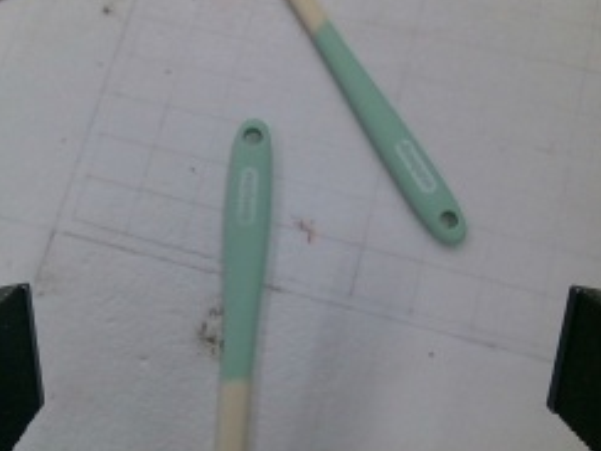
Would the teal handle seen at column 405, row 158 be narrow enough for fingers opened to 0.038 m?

yes

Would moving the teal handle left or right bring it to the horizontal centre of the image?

left

